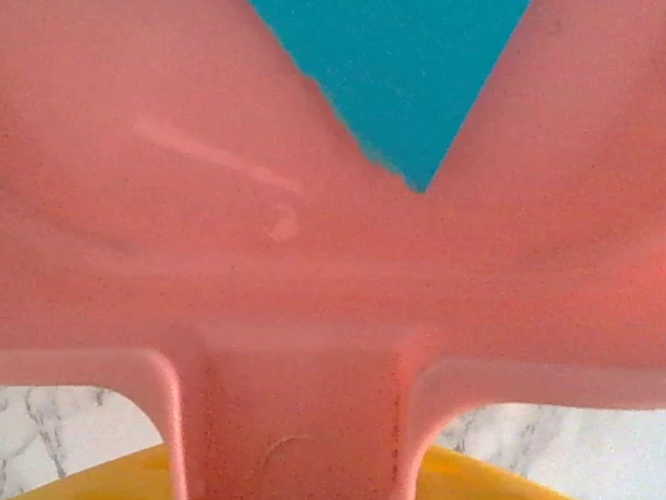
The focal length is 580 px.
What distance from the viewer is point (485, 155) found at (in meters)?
0.089

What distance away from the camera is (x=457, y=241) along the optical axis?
3.40 inches

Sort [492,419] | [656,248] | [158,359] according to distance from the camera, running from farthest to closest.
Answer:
[492,419] > [656,248] > [158,359]

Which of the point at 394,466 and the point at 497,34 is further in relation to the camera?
the point at 497,34

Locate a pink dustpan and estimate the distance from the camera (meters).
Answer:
(47, 157), 0.088 meters

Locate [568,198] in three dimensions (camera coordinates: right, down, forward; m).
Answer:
(0.034, -0.007, 0.086)

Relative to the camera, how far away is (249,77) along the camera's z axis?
87 millimetres

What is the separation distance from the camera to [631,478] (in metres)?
0.137

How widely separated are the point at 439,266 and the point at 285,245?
0.076ft

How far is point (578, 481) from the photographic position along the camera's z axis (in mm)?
137

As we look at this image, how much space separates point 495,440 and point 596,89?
0.263 ft

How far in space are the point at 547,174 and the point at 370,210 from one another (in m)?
0.027

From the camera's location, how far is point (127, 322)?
65mm

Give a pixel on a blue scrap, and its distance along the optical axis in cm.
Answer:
[416, 39], 8.4 cm

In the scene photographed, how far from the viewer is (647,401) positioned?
0.057 metres

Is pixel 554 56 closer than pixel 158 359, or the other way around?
pixel 158 359

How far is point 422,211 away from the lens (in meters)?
0.088

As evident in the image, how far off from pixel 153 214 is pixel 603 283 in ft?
0.211

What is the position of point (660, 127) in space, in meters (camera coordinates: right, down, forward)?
(0.047, -0.017, 0.086)
